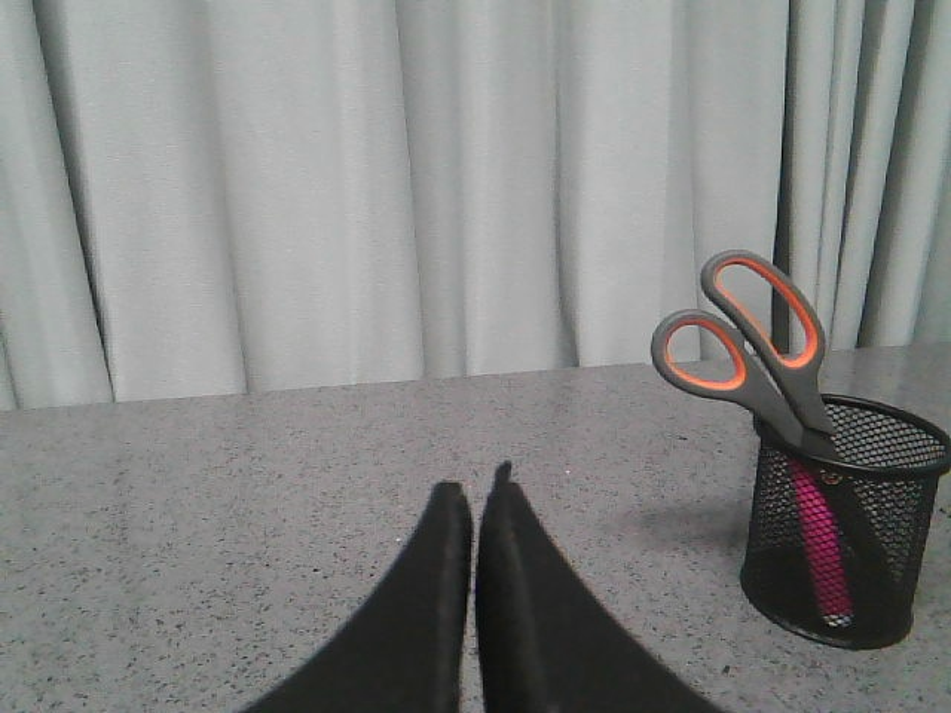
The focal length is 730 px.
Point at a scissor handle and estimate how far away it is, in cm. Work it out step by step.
Pixel: (794, 375)
Edges: (759, 354), (814, 313)
Apparent size = √((814 - 759)² + (354 - 313)²) = 69 px
Real size ≈ 3.2 cm
Distance = focal length · real size / apparent size = 730 · 3.2 / 69 = 33.9 cm
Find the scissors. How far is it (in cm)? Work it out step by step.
Pixel: (794, 409)
Edges: (740, 404), (798, 290)
Apparent size = √((798 - 740)² + (404 - 290)²) = 128 px
Real size ≈ 6.0 cm
Distance = focal length · real size / apparent size = 730 · 6.0 / 128 = 34.2 cm
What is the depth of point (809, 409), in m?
0.35
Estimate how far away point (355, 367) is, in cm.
65.2
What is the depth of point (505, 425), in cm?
58.6
